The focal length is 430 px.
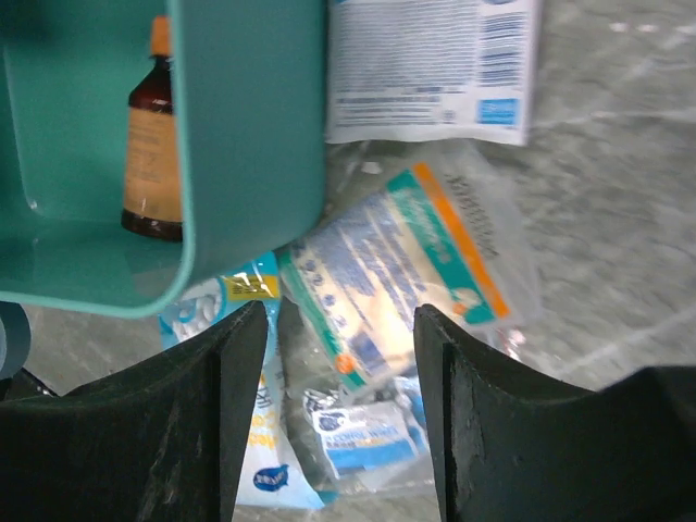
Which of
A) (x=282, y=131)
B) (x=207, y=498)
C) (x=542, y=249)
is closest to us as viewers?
(x=207, y=498)

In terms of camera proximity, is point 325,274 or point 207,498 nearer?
point 207,498

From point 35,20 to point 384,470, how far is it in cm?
32.0

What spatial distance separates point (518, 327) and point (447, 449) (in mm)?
132

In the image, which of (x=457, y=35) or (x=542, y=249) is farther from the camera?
(x=542, y=249)

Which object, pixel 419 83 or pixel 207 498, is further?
pixel 419 83

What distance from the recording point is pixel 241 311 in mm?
131

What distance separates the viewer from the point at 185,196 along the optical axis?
0.344ft

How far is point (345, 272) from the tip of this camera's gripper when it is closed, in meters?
0.056

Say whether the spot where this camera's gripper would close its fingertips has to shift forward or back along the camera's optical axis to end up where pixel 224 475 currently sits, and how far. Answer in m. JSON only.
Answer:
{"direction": "back", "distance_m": 0.048}

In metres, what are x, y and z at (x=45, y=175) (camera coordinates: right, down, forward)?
(-0.194, -0.051, 0.264)

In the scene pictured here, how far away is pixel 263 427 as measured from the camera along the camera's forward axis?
0.228 metres

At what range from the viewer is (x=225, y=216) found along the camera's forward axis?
12.2 centimetres

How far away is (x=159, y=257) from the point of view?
0.179 m

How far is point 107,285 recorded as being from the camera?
0.135 meters

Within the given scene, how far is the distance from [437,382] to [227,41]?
106 millimetres

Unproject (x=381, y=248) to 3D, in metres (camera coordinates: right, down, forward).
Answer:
(0.012, -0.004, 0.199)

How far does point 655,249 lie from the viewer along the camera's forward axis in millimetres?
192

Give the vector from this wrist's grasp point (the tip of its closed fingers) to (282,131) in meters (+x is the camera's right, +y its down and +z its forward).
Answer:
(-0.024, -0.063, 0.007)

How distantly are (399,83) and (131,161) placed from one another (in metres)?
0.129

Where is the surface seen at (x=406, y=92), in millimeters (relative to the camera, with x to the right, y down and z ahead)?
(22, -73, 188)

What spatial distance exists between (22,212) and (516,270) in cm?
29.5

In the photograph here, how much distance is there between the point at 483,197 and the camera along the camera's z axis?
7.55 inches

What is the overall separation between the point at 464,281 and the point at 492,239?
0.022 metres

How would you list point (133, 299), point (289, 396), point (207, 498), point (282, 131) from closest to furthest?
1. point (207, 498)
2. point (133, 299)
3. point (282, 131)
4. point (289, 396)

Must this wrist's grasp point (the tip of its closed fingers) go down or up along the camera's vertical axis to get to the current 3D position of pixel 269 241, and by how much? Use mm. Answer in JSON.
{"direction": "up", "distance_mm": 23}

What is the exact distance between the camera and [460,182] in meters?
0.193
